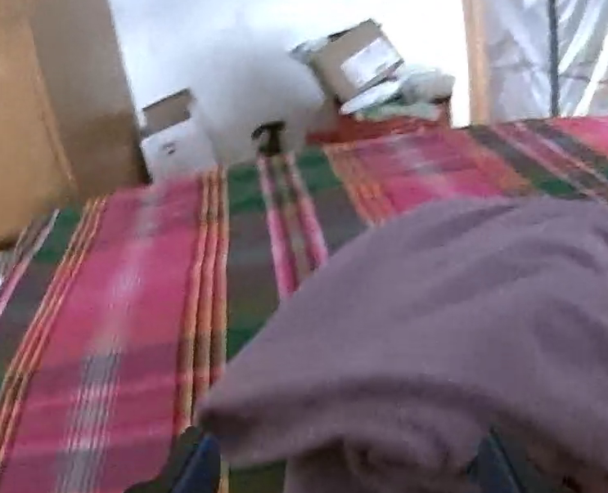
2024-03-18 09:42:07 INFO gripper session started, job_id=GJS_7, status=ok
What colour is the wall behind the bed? White
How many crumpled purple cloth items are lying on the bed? One
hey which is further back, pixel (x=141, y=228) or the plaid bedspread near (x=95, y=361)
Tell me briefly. Probably pixel (x=141, y=228).
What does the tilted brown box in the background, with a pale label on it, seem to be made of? Cardboard
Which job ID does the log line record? GJS_7
